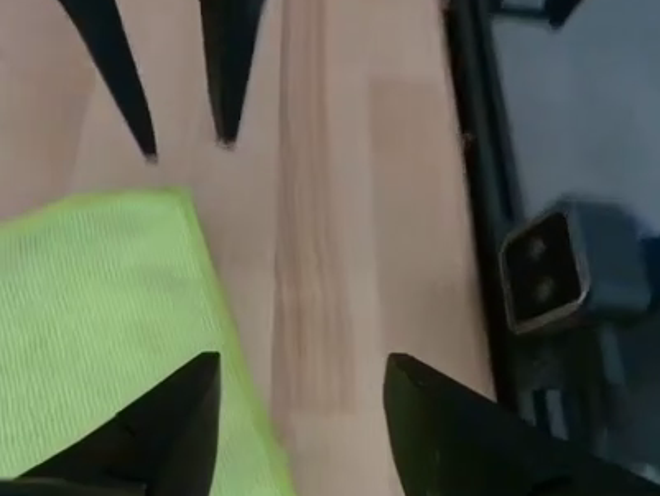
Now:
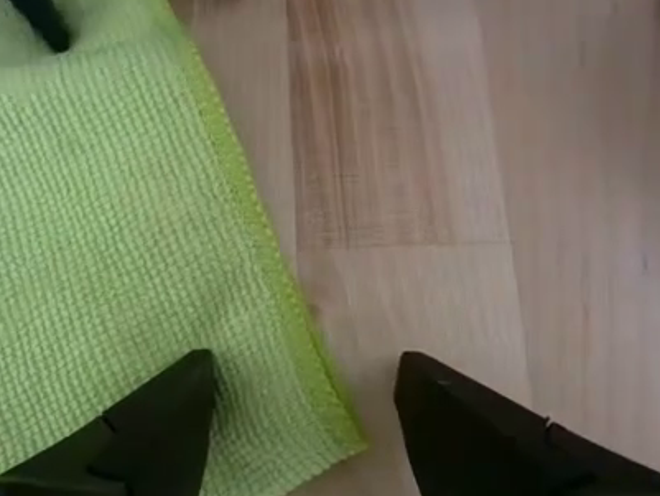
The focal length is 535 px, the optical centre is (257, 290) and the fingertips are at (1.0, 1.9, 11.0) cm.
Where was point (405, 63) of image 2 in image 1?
[338, 308]
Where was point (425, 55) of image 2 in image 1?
[349, 303]
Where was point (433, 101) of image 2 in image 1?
[350, 332]
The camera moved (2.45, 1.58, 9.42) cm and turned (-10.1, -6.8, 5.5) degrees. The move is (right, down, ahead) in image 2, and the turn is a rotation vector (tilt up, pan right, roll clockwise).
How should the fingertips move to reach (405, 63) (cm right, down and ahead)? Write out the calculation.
Same point in image 1: (338, 308)
Lens distortion: small
With the camera's turn undone = (338, 308) rotated by (10.1, 6.8, -5.5) degrees = (403, 201)
Shift in y = 201 − 63 = 138 px
Pixels from centre = 201 − 290 = -89 px
Depth = (focal length × move down − pixels from centre × move ahead) ÷ shift = (535 × 1.58 − (-89) × 9.42) ÷ 138 = (845.3 − (-838.38)) ÷ 138 = 1683.68 ÷ 138 = 12.2 cm
Right of the camera = (x − centre x) × depth ÷ focal length = (405 − 257) × 12.2 ÷ 535 = 3.4 cm
Down from the camera = (y − centre y) × depth ÷ focal length = (63 − 290) × 12.2 ÷ 535 = -5.2 cm
Offset = (right, down, depth) − fingertips = (3.4, -5.2, 12.2) − (1.0, 1.9, 11.0) = (2.4, -7.1, 1.2) cm
Would the fingertips close on that exact spot? no
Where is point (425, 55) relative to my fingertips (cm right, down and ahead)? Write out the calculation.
Same point in image 1: (349, 303)
Lens distortion: small
With the camera's turn undone = (349, 303) rotated by (10.1, 6.8, -5.5) degrees = (414, 195)
Shift in y = 195 − 55 = 140 px
Pixels from centre = 195 − 290 = -95 px
Depth = (focal length × move down − pixels from centre × move ahead) ÷ shift = (535 × 1.58 − (-95) × 9.42) ÷ 140 = (845.3 − (-894.9)) ÷ 140 = 1740.2 ÷ 140 = 12.4 cm
Right of the camera = (x − centre x) × depth ÷ focal length = (425 − 257) × 12.4 ÷ 535 = 3.9 cm
Down from the camera = (y − centre y) × depth ÷ focal length = (55 − 290) × 12.4 ÷ 535 = -5.4 cm
Offset = (right, down, depth) − fingertips = (3.9, -5.4, 12.4) − (1.0, 1.9, 11.0) = (2.9, -7.3, 1.4) cm
Would the fingertips close on that exact spot? no
